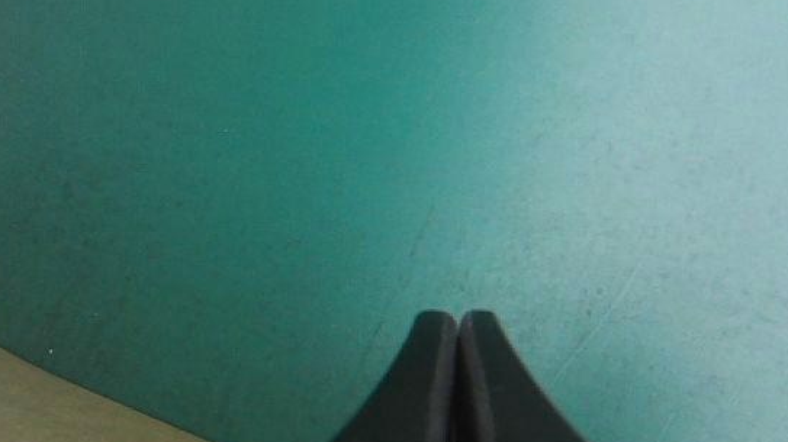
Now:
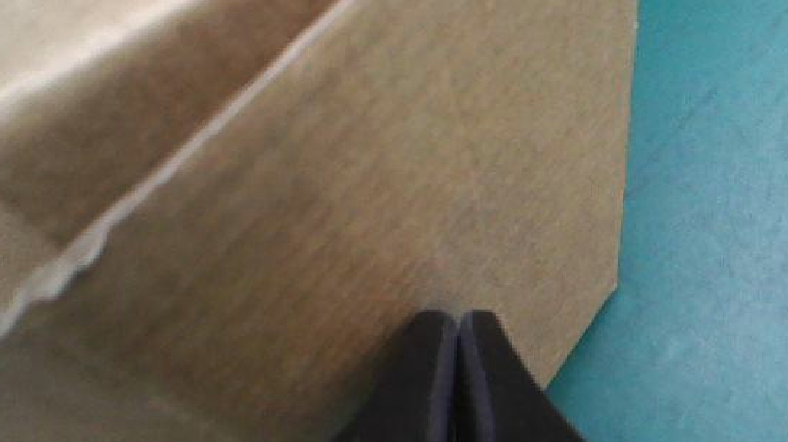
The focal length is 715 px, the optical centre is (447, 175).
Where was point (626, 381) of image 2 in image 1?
out of view
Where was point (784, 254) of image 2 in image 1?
out of view
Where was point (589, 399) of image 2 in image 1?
out of view
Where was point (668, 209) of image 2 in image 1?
hidden
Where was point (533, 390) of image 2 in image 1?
on the gripper
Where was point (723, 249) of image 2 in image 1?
out of view
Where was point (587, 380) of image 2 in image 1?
out of view
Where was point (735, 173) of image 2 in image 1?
hidden
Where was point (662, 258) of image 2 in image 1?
out of view
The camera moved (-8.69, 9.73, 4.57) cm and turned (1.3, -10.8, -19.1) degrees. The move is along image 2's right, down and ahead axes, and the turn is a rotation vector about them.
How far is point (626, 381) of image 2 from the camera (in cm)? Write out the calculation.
In image 1: out of view, so can't triangulate
Depth by eye ≈ 24.1 cm
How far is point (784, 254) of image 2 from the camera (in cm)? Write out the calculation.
In image 1: out of view, so can't triangulate
Depth by eye ≈ 24.2 cm
